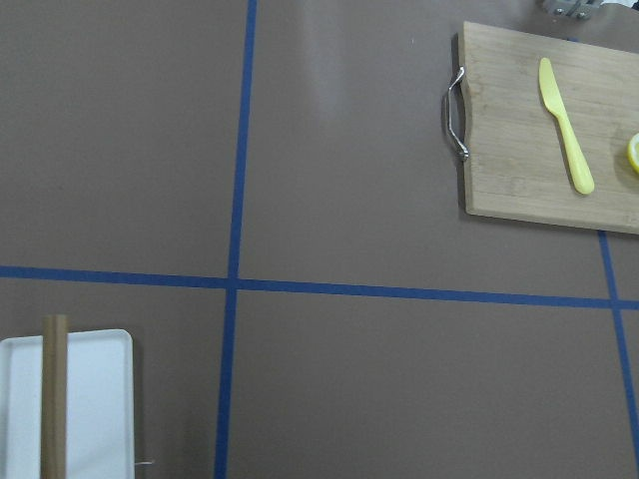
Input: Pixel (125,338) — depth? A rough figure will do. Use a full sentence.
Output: The distance from the camera to pixel (125,338) is 40 cm.
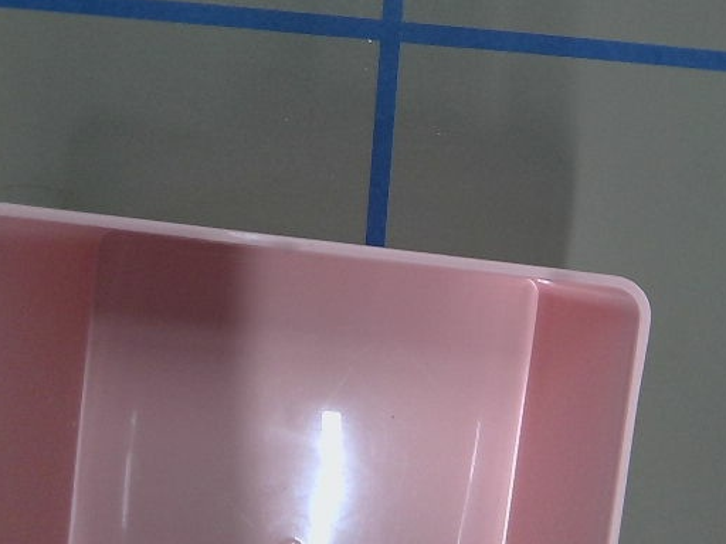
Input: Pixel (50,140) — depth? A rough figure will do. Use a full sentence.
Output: The distance from the camera to pixel (50,140) is 32 cm.
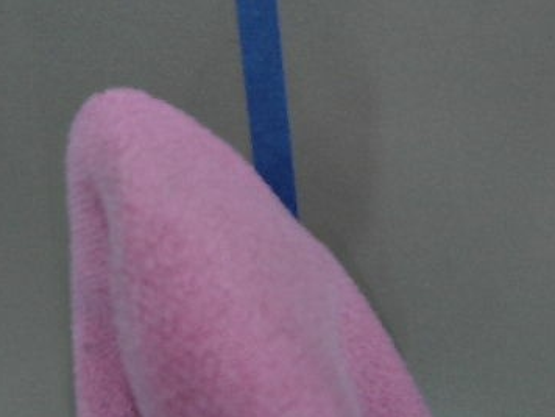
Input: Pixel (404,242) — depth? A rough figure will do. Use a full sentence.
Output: The distance from the camera to pixel (404,242) is 19 cm.
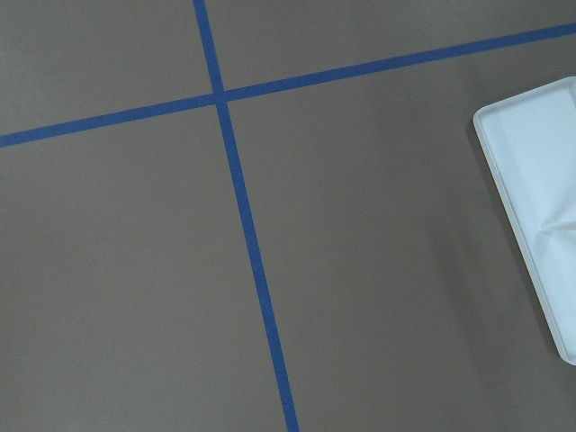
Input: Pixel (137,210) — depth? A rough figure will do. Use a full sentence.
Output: The distance from the camera to pixel (137,210) is 36 cm.
